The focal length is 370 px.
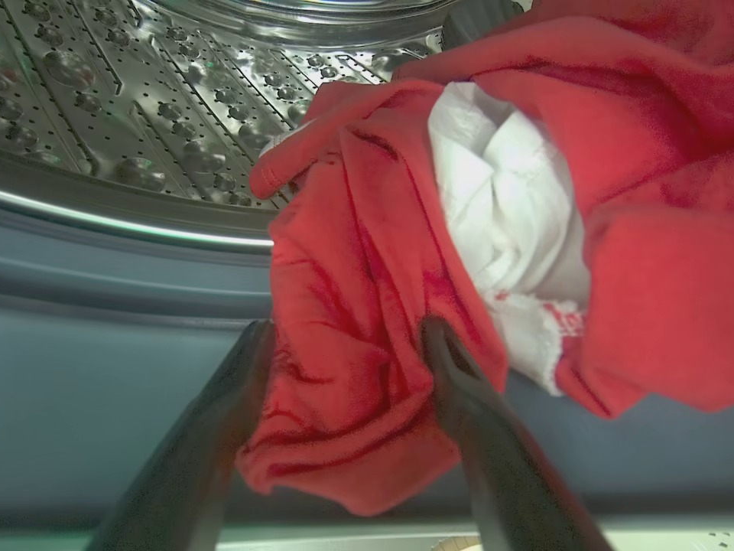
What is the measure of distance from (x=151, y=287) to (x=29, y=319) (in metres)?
0.037

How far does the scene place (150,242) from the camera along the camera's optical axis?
0.449 feet

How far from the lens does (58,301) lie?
0.387ft

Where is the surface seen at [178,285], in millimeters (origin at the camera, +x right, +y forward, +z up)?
(-70, 135, -4)

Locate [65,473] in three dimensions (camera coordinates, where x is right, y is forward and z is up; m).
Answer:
(-0.083, 0.093, -0.055)

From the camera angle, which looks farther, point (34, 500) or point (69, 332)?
point (69, 332)

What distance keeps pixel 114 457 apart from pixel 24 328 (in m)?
0.050

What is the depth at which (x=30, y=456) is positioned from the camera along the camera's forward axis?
0.300 feet

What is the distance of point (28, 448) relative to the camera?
9.2 cm

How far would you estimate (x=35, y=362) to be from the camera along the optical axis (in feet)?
0.339

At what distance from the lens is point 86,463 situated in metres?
0.097

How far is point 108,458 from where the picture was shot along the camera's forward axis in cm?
9.9

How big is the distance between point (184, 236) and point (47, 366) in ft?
0.203

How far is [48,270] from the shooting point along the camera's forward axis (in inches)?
4.71

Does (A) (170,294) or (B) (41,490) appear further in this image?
(A) (170,294)

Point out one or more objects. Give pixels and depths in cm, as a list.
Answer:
- grey-blue gasket (49, 367): 10.5 cm

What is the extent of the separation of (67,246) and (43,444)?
0.068m
